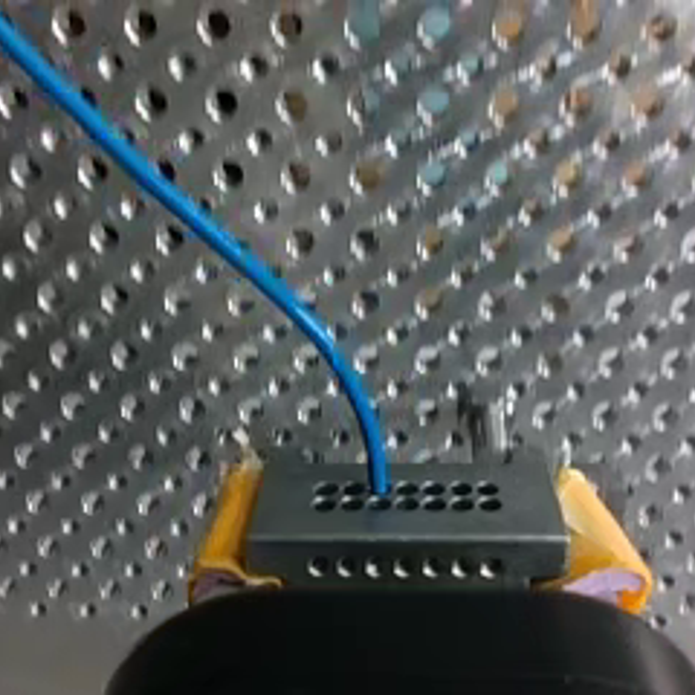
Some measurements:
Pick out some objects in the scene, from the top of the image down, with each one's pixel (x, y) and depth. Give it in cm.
1. small metal part: [485, 421]; 30.2 cm
2. small metal part: [487, 525]; 11.3 cm

